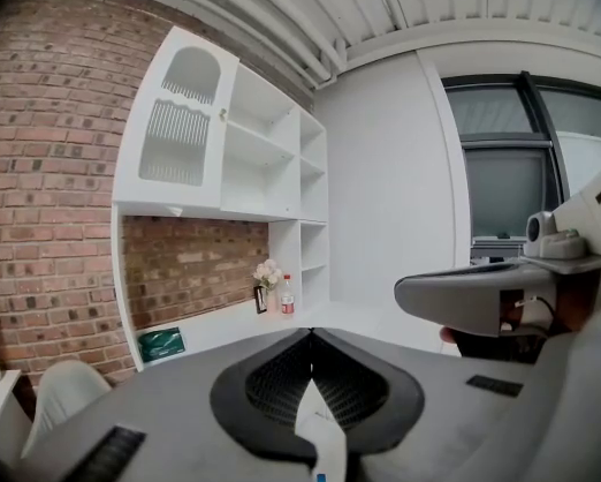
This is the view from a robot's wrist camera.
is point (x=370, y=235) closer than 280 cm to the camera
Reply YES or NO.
YES.
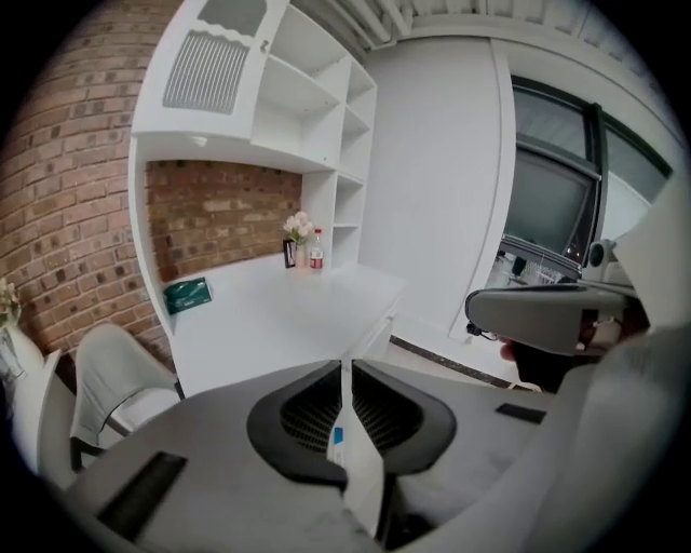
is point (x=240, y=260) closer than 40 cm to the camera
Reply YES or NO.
NO.
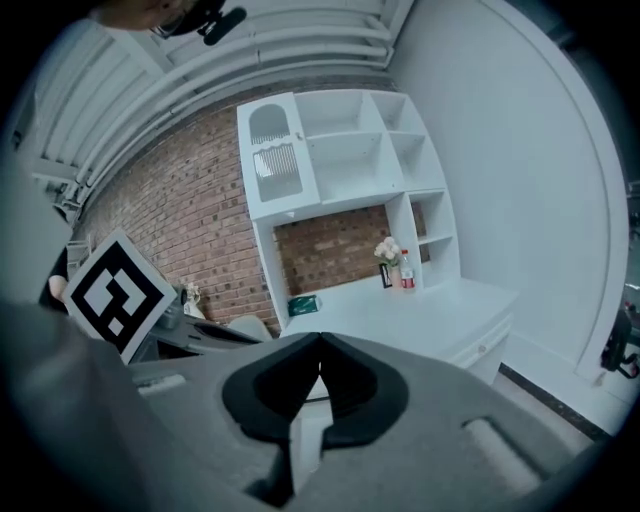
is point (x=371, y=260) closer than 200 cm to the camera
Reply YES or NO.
YES.
